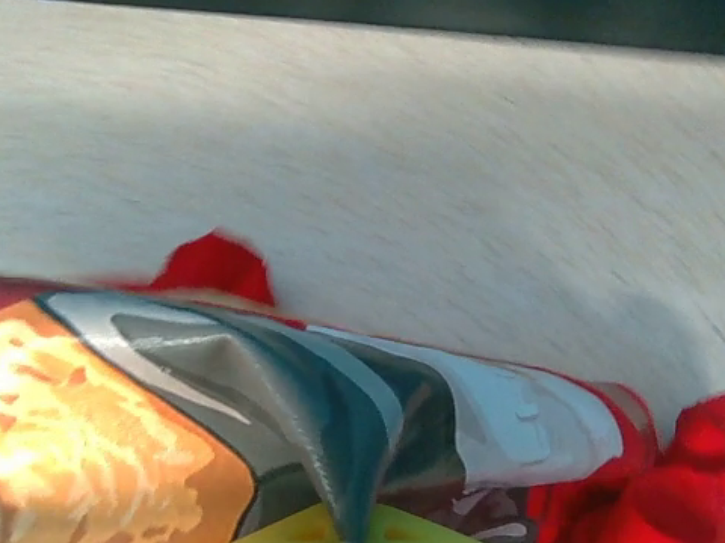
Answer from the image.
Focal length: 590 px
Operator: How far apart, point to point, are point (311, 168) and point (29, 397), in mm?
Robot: ~307 mm
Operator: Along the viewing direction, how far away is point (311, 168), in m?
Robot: Its depth is about 0.381 m.
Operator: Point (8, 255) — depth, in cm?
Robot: 38.0 cm from the camera.
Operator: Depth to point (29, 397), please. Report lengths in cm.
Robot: Estimated at 8.7 cm.
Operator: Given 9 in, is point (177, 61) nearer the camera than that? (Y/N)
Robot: N
